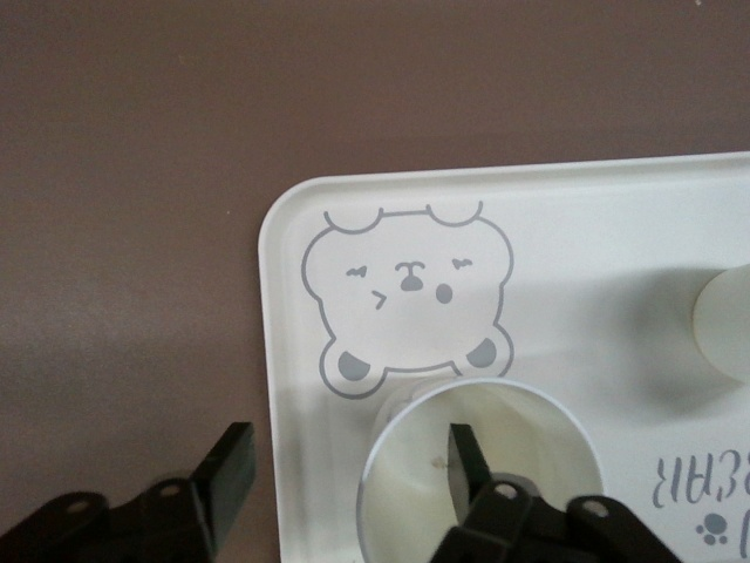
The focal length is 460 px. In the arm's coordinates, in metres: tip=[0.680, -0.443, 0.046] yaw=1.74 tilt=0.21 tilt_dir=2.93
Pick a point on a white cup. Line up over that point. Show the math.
White cup: pixel (722, 305)
Going straight down, the gripper lands at: (349, 430)
Error right in the picture ≈ 0.175 m
Error up in the picture ≈ 0.054 m
Picture right, in the arm's axes = (cos(yaw), sin(yaw)) = (cos(1.74), sin(1.74)) = (-0.168, 0.986)
Picture up, in the arm's axes = (-sin(yaw), cos(yaw)) = (-0.986, -0.168)
Move = error right · picture right + error up · picture up = 0.175 · (-0.168, 0.986) + 0.054 · (-0.986, -0.168) = (-0.083, 0.163) m
Goal = tip + move = (0.680, -0.443) + (-0.083, 0.163) = (0.597, -0.280) m
Distance to move = √((-0.083)² + 0.163²) = 0.183 m
Lined up already (within 0.02 m)? 0.183 ≥ 0.02, so no
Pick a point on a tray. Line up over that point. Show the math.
Tray: pixel (574, 269)
Going straight down, the gripper lands at: (349, 430)
Error right in the picture ≈ 0.113 m
Error up in the picture ≈ 0.075 m
Picture right, in the arm's axes = (cos(yaw), sin(yaw)) = (cos(1.74), sin(1.74)) = (-0.168, 0.986)
Picture up, in the arm's axes = (-sin(yaw), cos(yaw)) = (-0.986, -0.168)
Move = error right · picture right + error up · picture up = 0.113 · (-0.168, 0.986) + 0.075 · (-0.986, -0.168) = (-0.093, 0.099) m
Goal = tip + move = (0.680, -0.443) + (-0.093, 0.099) = (0.587, -0.344) m
Distance to move = √((-0.093)² + 0.099²) = 0.136 m
Lined up already (within 0.02 m)? 0.136 ≥ 0.02, so no
